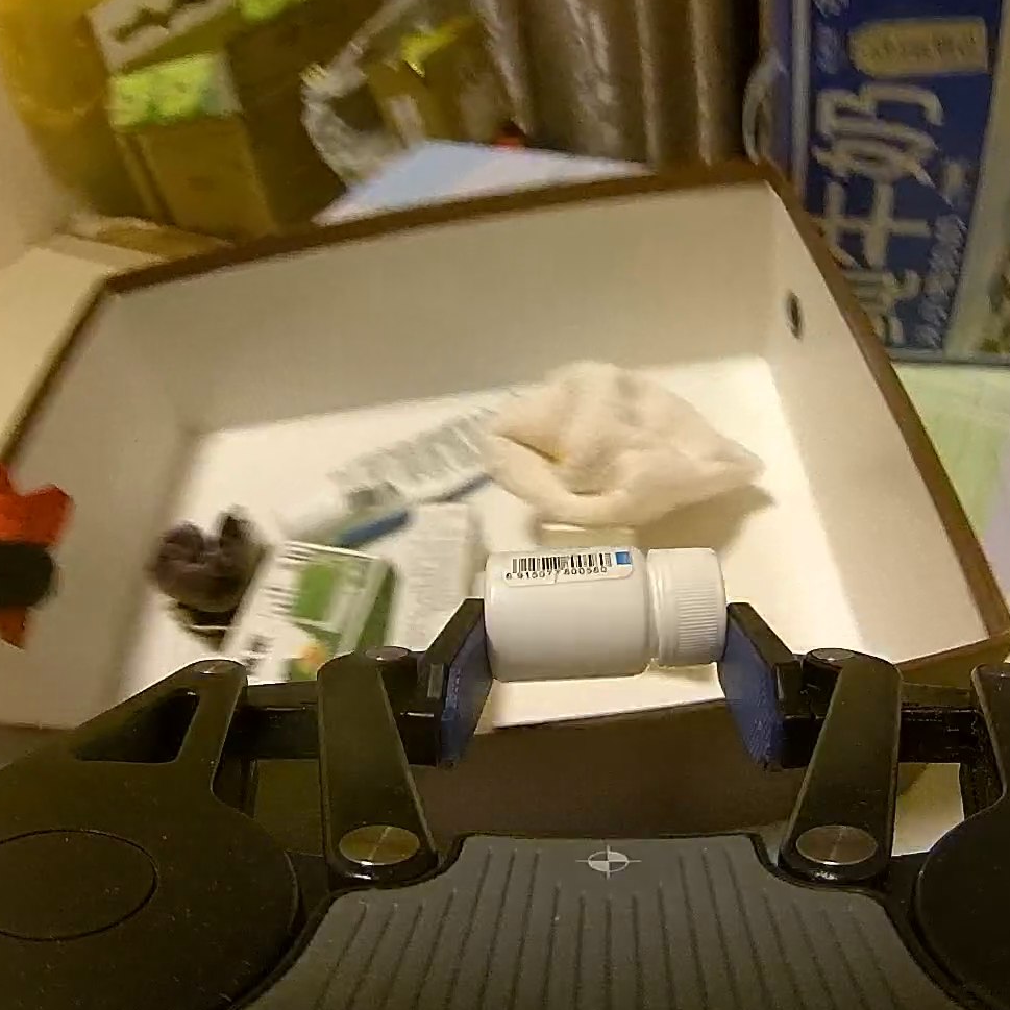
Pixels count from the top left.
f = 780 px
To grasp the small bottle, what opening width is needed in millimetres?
23mm.
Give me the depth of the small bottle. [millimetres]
130mm.
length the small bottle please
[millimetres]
41mm.
